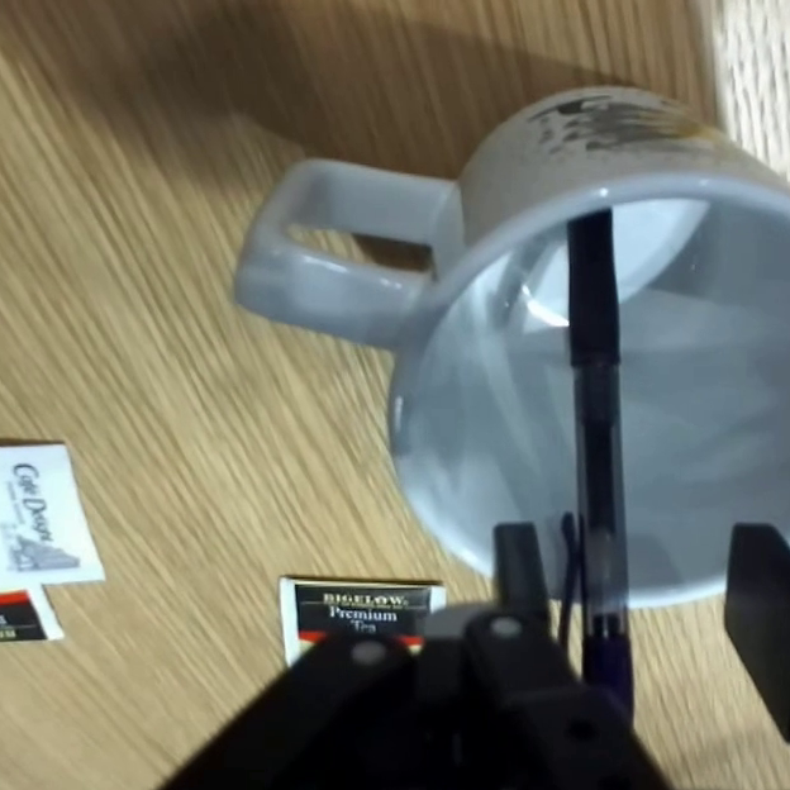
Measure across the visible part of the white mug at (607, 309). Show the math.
Actual size: about 8.1 cm
Opposite edges: (400, 483), (772, 172)
Apparent size = sqrt((772 - 400)^2 + (483 - 172)^2) = 485 px
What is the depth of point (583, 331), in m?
0.185
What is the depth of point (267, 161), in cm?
22.2
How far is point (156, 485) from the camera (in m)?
0.284
